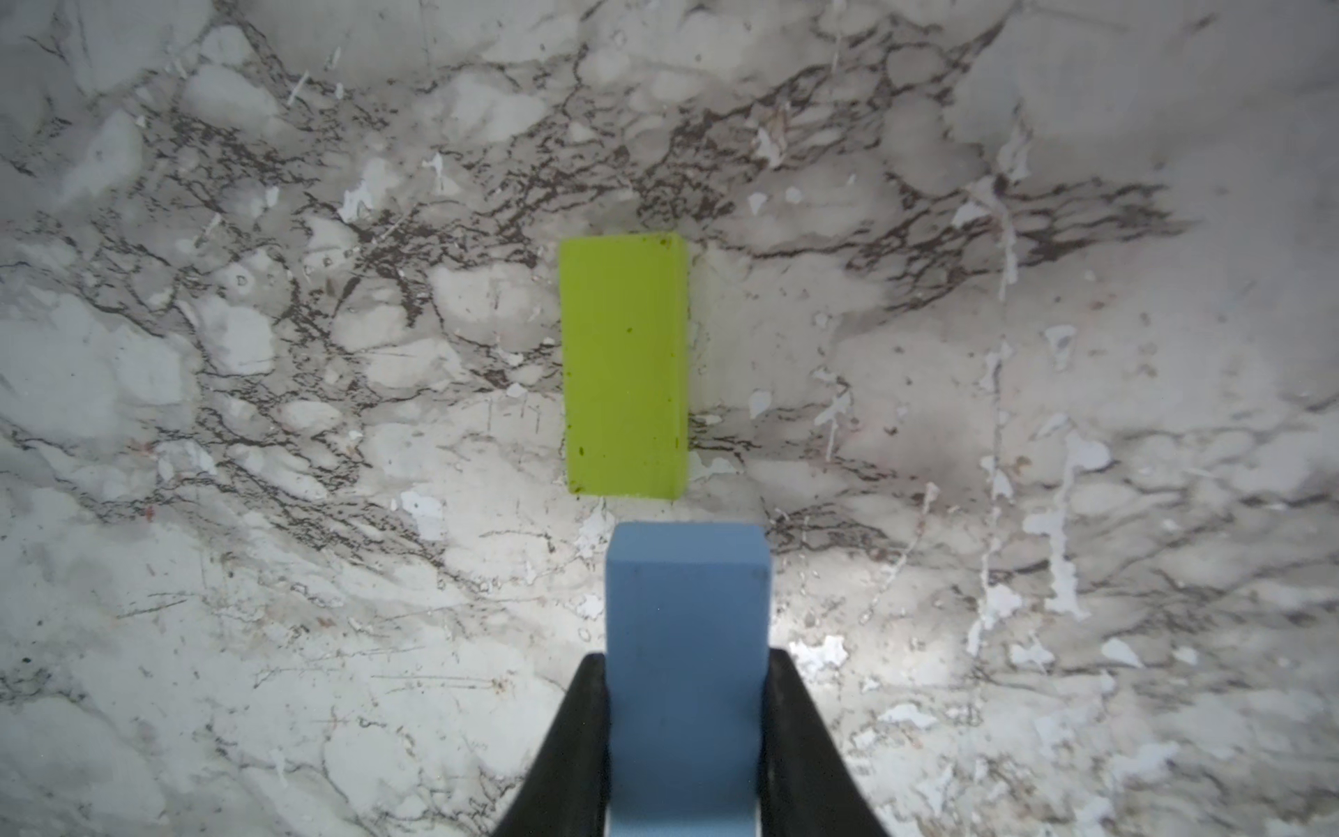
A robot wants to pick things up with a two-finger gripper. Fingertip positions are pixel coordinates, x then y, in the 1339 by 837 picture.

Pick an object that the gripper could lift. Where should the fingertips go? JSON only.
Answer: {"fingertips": [[539, 367], [730, 369]]}

